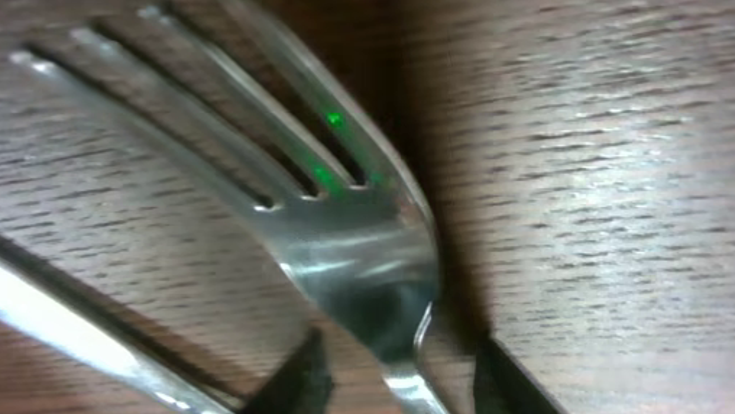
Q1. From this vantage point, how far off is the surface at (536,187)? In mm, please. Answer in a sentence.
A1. The surface at (536,187) lies at roughly 70 mm from the camera.

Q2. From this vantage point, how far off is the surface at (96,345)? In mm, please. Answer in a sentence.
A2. The surface at (96,345) lies at roughly 99 mm from the camera.

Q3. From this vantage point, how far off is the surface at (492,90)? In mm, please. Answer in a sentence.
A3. The surface at (492,90) lies at roughly 60 mm from the camera.

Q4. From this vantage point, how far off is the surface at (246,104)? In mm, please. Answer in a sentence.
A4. The surface at (246,104) lies at roughly 62 mm from the camera.

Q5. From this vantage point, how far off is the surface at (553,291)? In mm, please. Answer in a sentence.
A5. The surface at (553,291) lies at roughly 85 mm from the camera.

